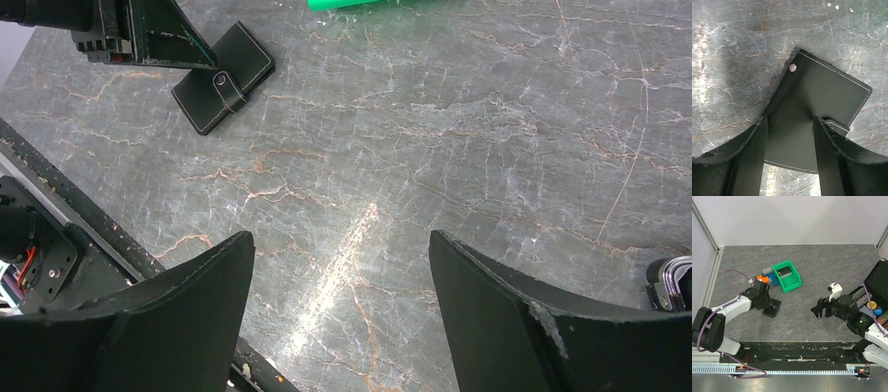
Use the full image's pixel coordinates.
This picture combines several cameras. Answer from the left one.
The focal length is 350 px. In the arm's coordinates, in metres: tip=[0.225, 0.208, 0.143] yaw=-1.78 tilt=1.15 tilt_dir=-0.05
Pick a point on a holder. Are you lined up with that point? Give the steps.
Holder: at (222, 78)
Where the gripper would land if it went straight down: (402, 257)
Gap right in the picture: about -0.167 m
Gap up in the picture: about 0.177 m
Picture right, in the arm's axes = (cos(yaw), sin(yaw)) = (cos(-1.78), sin(-1.78)) = (-0.208, -0.978)
Picture up, in the arm's axes = (-sin(yaw), cos(yaw)) = (0.978, -0.208)
Move = gap right * picture right + gap up * picture up = -0.167 * (-0.208, -0.978) + 0.177 * (0.978, -0.208) = (0.208, 0.127) m
Target = tip + move = (0.225, 0.208) + (0.208, 0.127) = (0.433, 0.335) m
Distance to move = sqrt(0.208^2 + 0.127^2) = 0.244 m
Lined up (within 0.02 m)? 0.244 >= 0.02, so no
